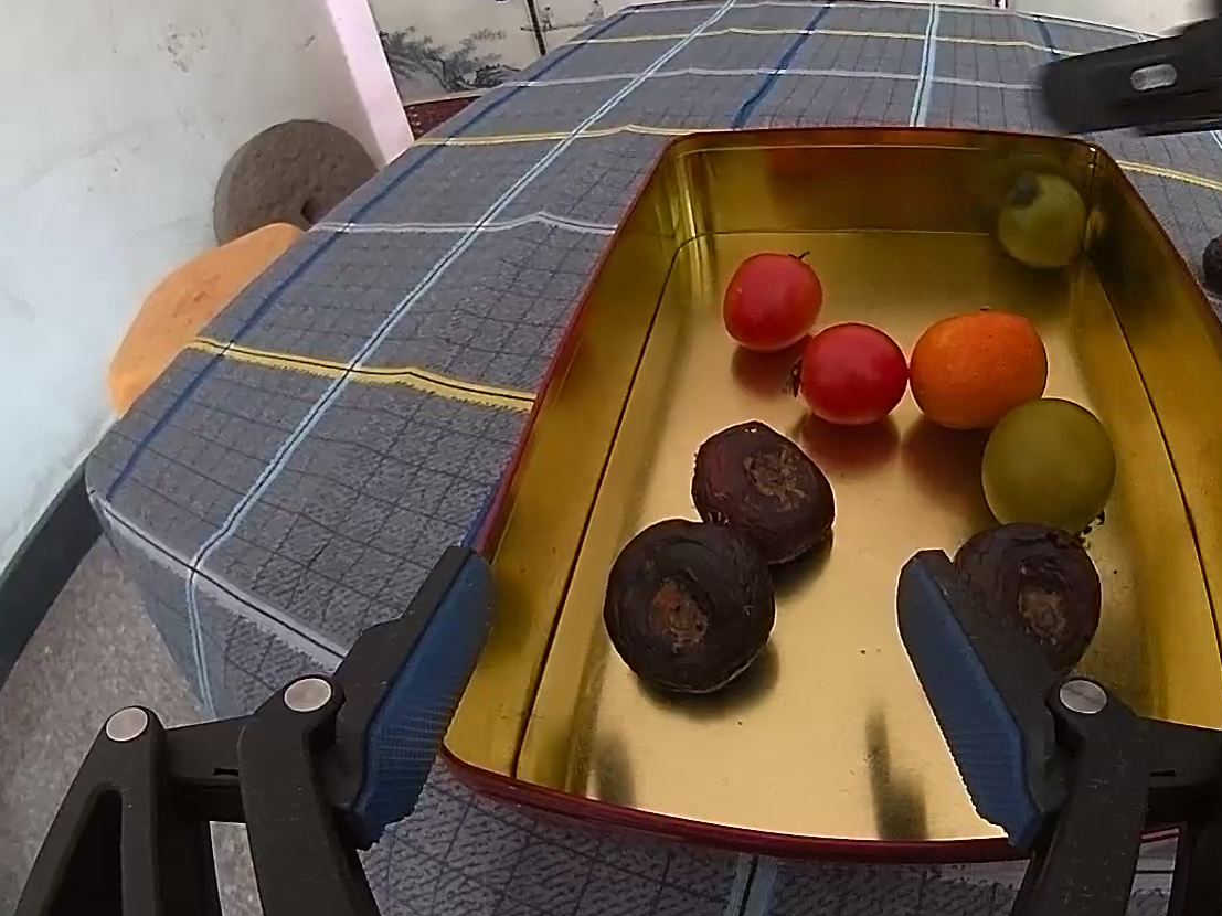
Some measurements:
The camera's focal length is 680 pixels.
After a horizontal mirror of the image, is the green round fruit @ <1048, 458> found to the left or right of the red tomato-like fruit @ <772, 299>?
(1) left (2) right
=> (1) left
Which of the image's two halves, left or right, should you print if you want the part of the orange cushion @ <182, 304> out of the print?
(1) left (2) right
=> (2) right
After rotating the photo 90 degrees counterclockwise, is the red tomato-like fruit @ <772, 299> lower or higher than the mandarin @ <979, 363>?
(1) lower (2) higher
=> (1) lower
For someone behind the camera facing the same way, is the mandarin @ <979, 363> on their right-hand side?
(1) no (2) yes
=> (2) yes
